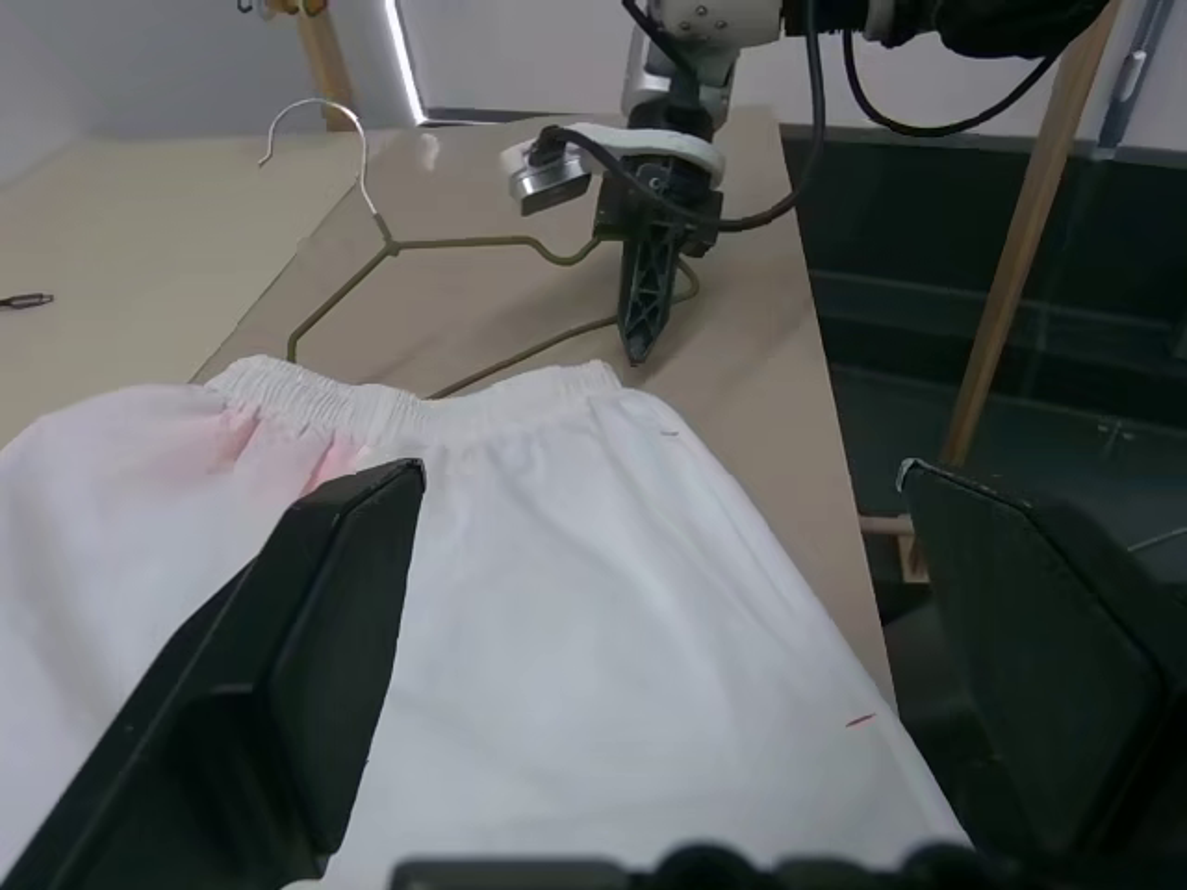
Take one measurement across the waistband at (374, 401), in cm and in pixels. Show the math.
Physical size ≈ 20.0 cm
Edges: (226, 399), (579, 404)
Size in the image = √((579 - 226)² + (404 - 399)²) = 353 px
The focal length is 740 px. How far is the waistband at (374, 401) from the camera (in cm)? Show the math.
Depth = focal length × physical size / size in the image = 740 × 20.0 / 353 = 41.9 cm
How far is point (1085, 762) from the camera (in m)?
0.068
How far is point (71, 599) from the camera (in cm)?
33.4
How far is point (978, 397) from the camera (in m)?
0.890
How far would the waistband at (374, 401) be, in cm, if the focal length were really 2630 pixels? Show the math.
Depth = focal length × physical size / size in the image = 2630 × 20.0 / 353 = 149.0 cm
